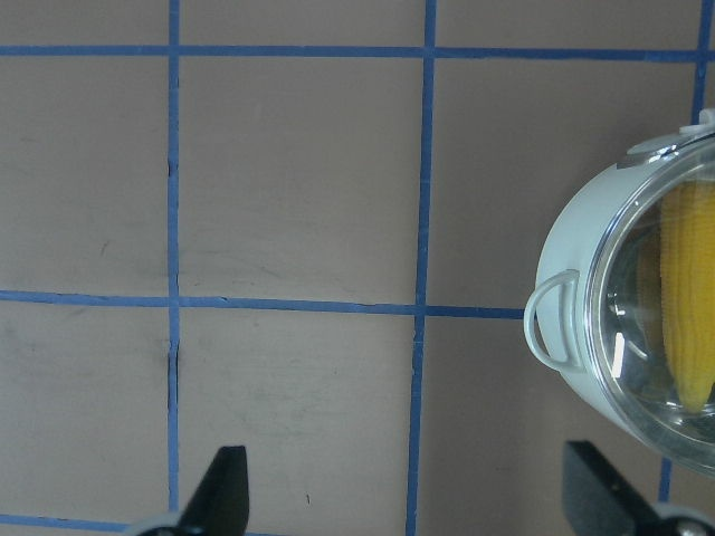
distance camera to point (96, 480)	21 in
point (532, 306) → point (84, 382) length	17 in
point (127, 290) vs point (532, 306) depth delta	6 in
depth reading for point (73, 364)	20 in
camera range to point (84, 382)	20 in
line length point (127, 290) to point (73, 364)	4 in
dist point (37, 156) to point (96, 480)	13 in
